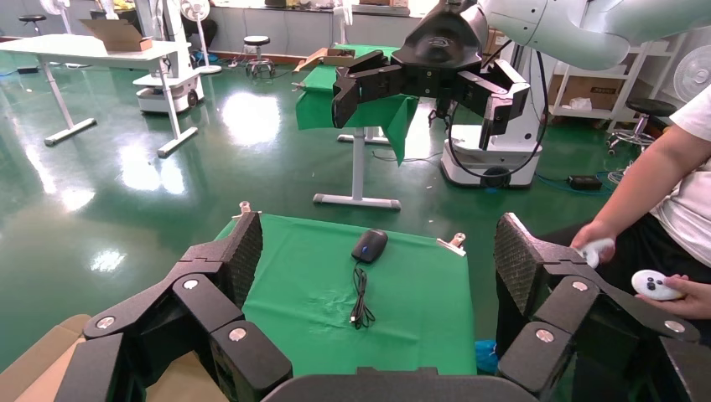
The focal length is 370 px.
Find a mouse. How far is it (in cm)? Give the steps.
Location: (371, 243)
Opposite edges: (359, 239), (382, 253)
Size in the image = √((382 - 359)² + (253 - 239)²) = 27 px
Actual size ≈ 6.2 cm
Distance from the camera = focal length × actual size / size in the image = 370 × 6.2 / 27 = 85.0 cm
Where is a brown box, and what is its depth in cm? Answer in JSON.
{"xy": [114, 31], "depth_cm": 257.3}
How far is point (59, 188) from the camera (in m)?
2.519
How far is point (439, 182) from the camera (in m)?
2.734
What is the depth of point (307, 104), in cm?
185.4
